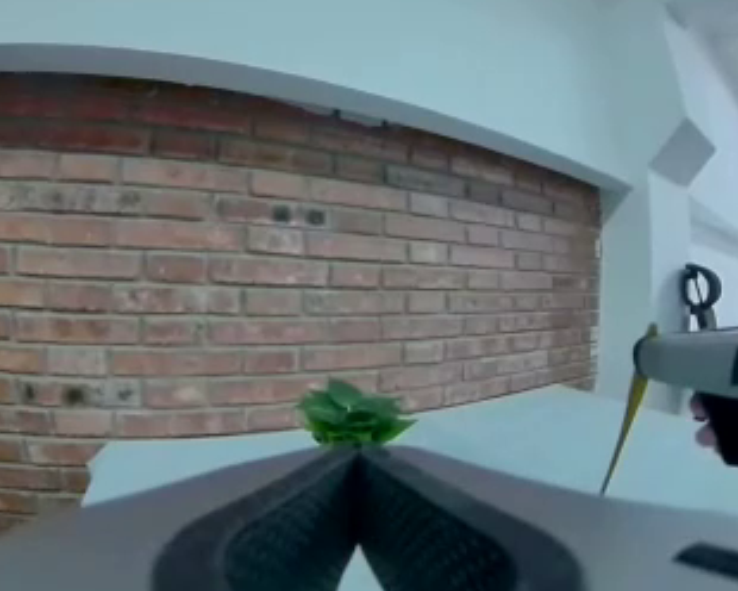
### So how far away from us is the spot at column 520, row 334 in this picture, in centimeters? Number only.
98.4

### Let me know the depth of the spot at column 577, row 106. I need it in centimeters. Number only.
89.0

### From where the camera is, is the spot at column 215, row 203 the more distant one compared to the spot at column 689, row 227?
nope

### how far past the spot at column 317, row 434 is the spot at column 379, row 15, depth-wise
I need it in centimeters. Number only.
13.3

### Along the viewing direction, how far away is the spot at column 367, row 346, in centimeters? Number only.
77.3

